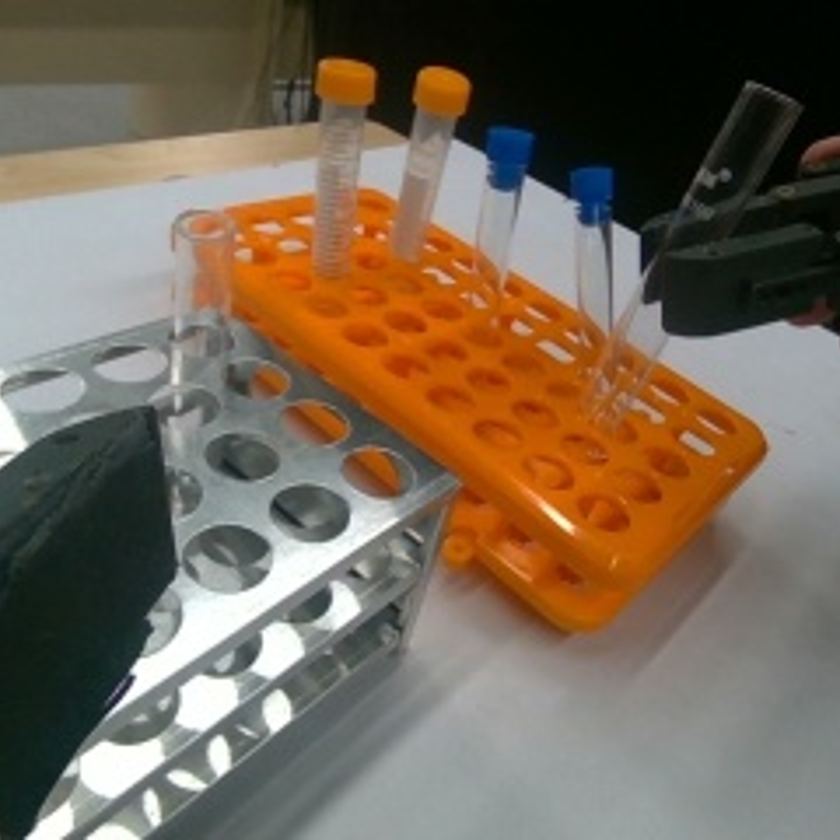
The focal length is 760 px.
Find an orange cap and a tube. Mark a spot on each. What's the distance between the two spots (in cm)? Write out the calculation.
Orange cap: at (344, 78), depth ≈ 27.1 cm
Tube: at (442, 89), depth ≈ 29.3 cm
Difference in the image plane ≈ 3.5 cm
Depth difference = 29.3 − 27.1 = 2.2 cm
Distance = √(difference in the image plane² + depth difference²) = √(3.5² + 2.2²) = 4.1 cm
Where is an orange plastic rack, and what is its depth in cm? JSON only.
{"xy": [582, 505], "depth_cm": 24.8}
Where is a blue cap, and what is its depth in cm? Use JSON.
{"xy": [509, 141], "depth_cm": 27.0}
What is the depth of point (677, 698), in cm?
25.3
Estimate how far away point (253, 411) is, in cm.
20.0
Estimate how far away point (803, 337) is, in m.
0.508
